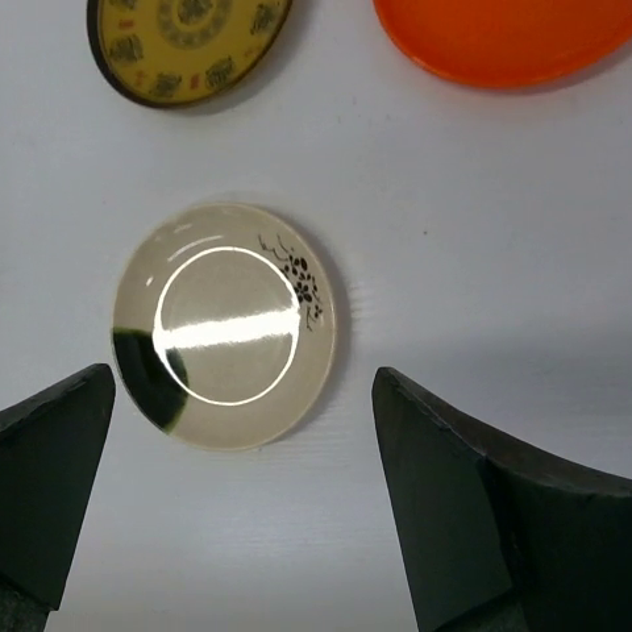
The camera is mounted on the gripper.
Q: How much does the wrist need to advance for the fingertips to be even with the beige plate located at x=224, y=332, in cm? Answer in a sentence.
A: Moving straight along its axis, the tool tip reaches the level of the beige plate located at x=224, y=332 after 12.2 centimetres.
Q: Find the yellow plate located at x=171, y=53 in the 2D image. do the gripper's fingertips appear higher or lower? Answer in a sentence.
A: In the 2D image, the gripper's fingertips appear lower than the yellow plate located at x=171, y=53.
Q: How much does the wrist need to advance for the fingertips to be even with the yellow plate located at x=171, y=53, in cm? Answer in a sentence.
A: Moving straight along its axis, the tool tip reaches the level of the yellow plate located at x=171, y=53 after 27.1 centimetres.
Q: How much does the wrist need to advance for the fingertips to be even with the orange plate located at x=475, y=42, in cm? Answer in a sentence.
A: Moving straight along its axis, the tool tip reaches the level of the orange plate located at x=475, y=42 after 20.5 centimetres.
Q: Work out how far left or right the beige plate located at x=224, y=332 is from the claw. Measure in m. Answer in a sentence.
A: Seen from the wrist camera, the beige plate located at x=224, y=332 is offset from the fingertips by 0.018 metres to the left.
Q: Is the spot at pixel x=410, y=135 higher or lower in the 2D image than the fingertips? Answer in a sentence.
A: In the 2D image, the spot at pixel x=410, y=135 appears higher than the fingertips.
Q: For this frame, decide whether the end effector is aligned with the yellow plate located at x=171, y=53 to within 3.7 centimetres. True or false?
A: false
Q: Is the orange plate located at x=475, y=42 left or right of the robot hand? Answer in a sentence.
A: To reach the orange plate located at x=475, y=42, the hand has to go right.
